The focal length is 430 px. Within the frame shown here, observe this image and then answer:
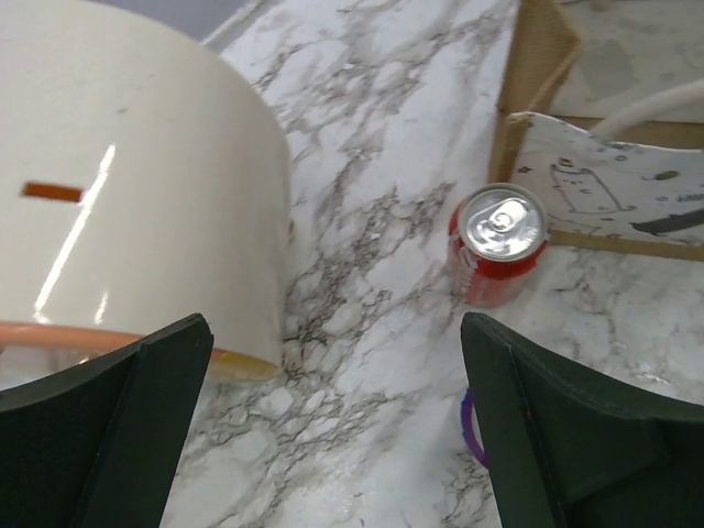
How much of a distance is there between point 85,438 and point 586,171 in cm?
28.3

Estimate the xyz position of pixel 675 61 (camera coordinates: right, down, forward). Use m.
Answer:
(0.223, -0.146, 0.298)

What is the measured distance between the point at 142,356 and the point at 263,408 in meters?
0.295

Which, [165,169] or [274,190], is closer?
[165,169]

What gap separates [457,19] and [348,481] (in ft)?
1.560

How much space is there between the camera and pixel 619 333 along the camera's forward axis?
34.5 cm

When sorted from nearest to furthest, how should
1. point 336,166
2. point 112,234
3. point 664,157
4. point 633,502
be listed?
point 633,502 < point 112,234 < point 664,157 < point 336,166

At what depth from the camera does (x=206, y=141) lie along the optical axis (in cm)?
22.6

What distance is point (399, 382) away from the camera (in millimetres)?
364

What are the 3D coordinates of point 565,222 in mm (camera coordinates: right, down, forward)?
(168, -38, 344)

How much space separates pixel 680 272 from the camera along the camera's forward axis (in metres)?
0.351

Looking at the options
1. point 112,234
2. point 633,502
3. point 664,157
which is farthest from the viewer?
point 664,157

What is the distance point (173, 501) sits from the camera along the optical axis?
36.8 cm

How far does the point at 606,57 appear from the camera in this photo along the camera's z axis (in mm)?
315

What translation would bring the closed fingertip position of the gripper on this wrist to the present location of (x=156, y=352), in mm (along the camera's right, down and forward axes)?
(-44, 3, -39)

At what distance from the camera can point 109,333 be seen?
173mm

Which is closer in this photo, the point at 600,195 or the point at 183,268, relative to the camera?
the point at 183,268

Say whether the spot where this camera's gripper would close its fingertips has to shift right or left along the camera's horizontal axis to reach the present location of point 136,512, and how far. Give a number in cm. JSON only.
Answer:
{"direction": "left", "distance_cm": 4.4}

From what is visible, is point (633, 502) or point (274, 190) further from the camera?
point (274, 190)

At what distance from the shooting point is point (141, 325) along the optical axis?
181mm

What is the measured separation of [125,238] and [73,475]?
0.130m

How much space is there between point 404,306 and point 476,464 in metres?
0.139

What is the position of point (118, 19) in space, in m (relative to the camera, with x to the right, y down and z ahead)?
(-0.118, -0.124, 0.212)

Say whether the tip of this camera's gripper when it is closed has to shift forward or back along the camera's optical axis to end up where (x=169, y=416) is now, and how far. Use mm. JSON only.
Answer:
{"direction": "back", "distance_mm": 32}

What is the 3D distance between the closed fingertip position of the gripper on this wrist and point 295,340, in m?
0.251

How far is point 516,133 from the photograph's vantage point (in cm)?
25.9

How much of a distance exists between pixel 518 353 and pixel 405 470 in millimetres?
278
